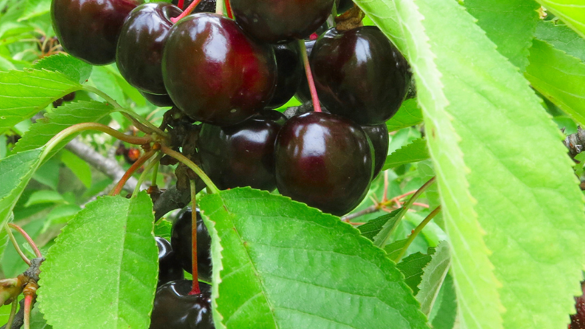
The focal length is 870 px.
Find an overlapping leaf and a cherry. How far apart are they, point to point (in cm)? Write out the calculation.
Overlapping leaf: at (96, 267), depth ≈ 19.2 cm
Cherry: at (216, 70), depth ≈ 19.1 cm
Difference in the image plane ≈ 5.1 cm
Depth difference = 19.2 − 19.1 = 0.1 cm
Total distance = √(difference in the image plane² + depth difference²) = √(5.1² + 0.1²) = 5.1 cm
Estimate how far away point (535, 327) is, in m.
0.152
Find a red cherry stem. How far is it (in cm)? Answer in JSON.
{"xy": [194, 256], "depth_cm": 21.4}
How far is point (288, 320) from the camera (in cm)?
17.8
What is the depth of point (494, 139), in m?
0.156
